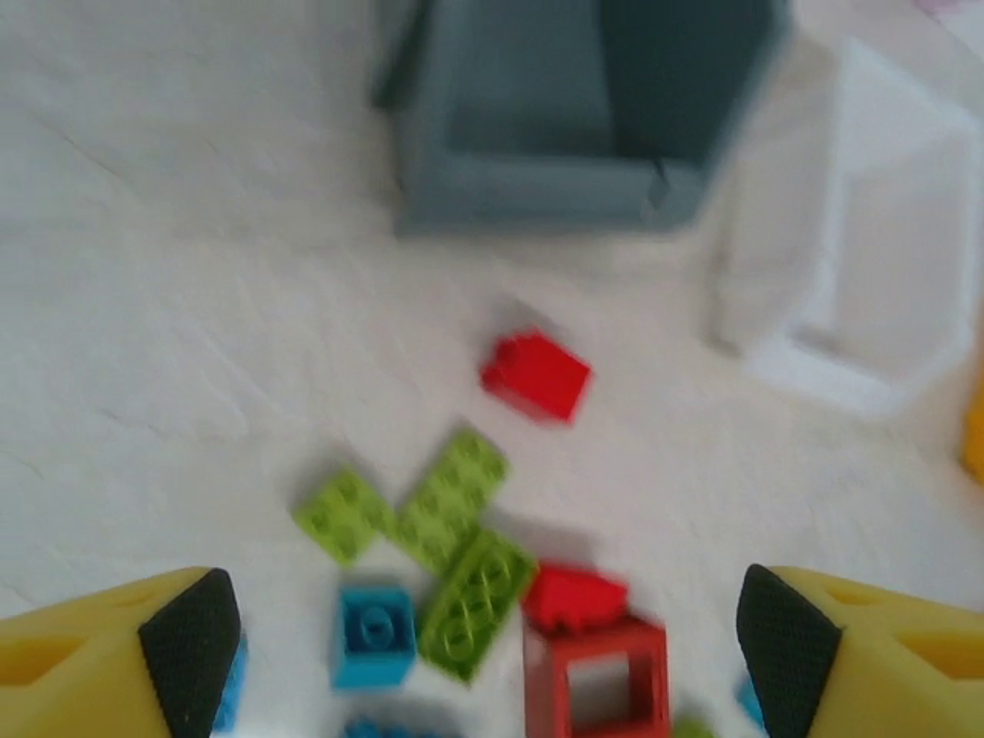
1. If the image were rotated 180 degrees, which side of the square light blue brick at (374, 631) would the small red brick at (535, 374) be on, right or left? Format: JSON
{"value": "left"}
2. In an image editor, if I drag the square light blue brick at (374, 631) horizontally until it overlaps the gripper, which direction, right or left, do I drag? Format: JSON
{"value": "right"}
